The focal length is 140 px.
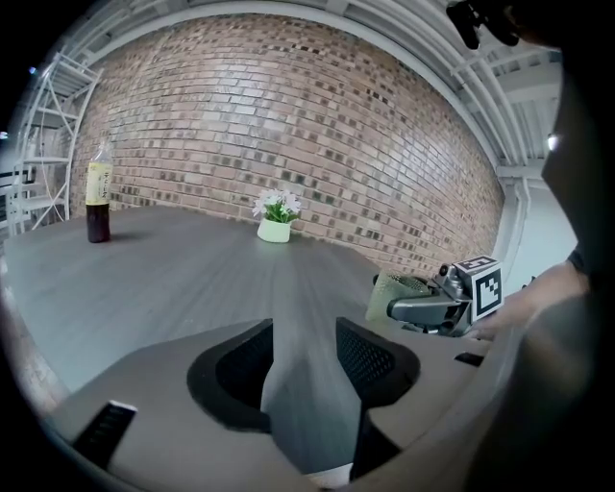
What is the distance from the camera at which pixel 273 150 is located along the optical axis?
66.0cm

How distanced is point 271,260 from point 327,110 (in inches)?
33.50

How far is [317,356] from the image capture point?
0.15 metres

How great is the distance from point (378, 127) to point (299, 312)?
3.468 feet

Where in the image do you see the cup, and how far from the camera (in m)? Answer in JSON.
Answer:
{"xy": [387, 293], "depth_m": 0.171}

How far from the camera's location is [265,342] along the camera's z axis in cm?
8.0

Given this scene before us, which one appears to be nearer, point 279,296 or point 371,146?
point 279,296

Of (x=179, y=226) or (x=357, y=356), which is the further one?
(x=179, y=226)

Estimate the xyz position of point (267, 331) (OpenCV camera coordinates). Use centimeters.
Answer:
(-2.5, 5.6, 8.4)

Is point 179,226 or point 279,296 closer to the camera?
point 279,296

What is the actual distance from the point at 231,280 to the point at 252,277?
1.71 inches

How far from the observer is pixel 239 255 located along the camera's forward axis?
0.35m

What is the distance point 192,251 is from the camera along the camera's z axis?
0.948ft

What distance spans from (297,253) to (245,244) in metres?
0.17

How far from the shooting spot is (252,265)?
0.32m

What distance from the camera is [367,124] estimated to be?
26.82 inches

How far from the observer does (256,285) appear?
25.2 cm

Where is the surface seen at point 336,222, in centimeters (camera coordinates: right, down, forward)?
(17.4, -12.7, 82.6)
